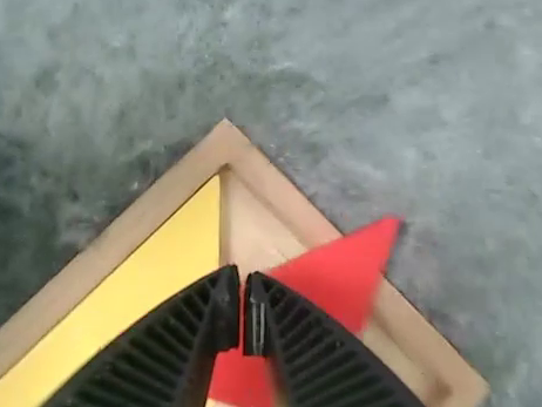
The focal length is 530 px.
Q: Estimate how far from the lens the spot at pixel (540, 180) is.
[1] 64.9 cm
[2] 10.5 cm
[3] 35.3 cm
[4] 19.3 cm
A: 4
Q: Between the tray @ (130, 232) and the spot at pixel (192, 361), which is nearer the lens?
[1] the tray @ (130, 232)
[2] the spot at pixel (192, 361)
A: 2
Q: Checking: how far is the tray @ (130, 232) from the spot at pixel (540, 180)?
[1] 9.4 cm
[2] 14.5 cm
[3] 22.4 cm
A: 2
Q: Give the depth of the spot at pixel (377, 99) relative to the camera.
[1] 18.4 cm
[2] 10.7 cm
[3] 6.2 cm
[4] 31.7 cm
A: 1
Q: Length of the straight line joining the spot at pixel (512, 190) and the spot at pixel (192, 361)?
[1] 14.1 cm
[2] 7.8 cm
A: 1
